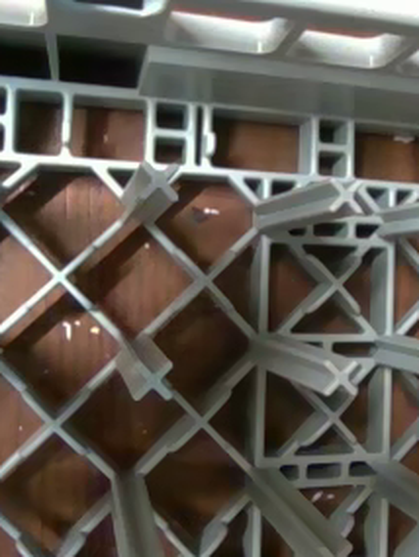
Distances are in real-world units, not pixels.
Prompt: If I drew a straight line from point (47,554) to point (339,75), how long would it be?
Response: Around 20.9 centimetres.

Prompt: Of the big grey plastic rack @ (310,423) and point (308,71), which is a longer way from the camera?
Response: The big grey plastic rack @ (310,423).

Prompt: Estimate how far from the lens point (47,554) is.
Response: Around 25.1 centimetres.

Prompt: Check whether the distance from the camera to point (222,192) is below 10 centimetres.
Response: Nope.

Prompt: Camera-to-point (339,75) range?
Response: Around 21.6 centimetres.

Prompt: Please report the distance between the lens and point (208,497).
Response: Around 26.1 centimetres.

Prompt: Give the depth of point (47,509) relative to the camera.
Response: Around 25.2 centimetres.

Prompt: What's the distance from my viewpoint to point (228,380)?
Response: Around 25.5 centimetres.

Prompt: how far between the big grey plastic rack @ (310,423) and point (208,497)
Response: Around 5.1 centimetres.

